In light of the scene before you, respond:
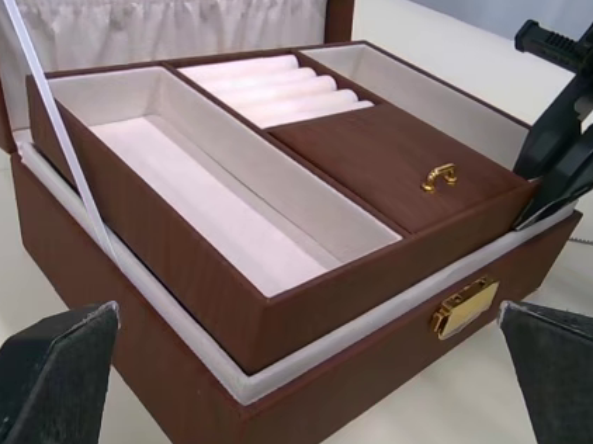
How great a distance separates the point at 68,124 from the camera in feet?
0.664

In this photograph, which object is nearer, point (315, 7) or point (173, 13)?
point (173, 13)

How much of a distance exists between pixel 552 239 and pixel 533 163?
48mm

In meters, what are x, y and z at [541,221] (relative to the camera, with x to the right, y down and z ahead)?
(0.110, 0.000, 0.255)

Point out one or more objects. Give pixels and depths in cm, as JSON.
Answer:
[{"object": "tray", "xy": [277, 197], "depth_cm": 22.9}]

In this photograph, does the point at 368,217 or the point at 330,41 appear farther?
the point at 330,41

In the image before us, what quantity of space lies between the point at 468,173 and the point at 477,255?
40 millimetres

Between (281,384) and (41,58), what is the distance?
0.632ft

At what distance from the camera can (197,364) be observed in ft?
0.525

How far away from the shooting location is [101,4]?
0.879 ft

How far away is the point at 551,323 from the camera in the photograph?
0.281 feet

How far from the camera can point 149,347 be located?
0.594ft

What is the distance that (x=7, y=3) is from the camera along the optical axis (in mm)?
201

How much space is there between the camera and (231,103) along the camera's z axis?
10.56 inches

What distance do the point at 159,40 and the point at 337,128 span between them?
10.8 cm

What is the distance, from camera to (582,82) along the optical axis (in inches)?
9.73

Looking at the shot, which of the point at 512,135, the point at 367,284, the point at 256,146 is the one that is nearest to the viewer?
the point at 367,284

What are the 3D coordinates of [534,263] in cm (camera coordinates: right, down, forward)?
(11.4, 2.0, 27.2)
